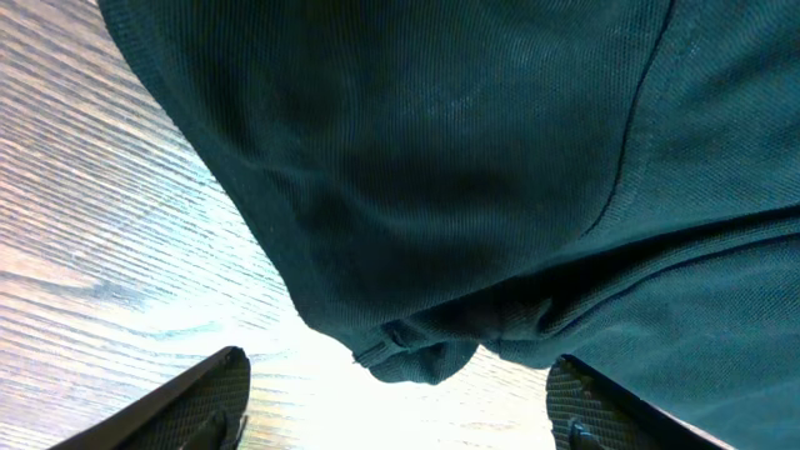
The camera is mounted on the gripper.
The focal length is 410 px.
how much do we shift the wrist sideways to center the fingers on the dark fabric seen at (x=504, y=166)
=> Right 2.7 cm
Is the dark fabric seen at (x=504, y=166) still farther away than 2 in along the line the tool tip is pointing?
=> No
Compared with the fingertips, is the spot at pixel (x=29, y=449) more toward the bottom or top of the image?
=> Bottom
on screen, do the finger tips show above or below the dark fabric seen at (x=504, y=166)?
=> Below
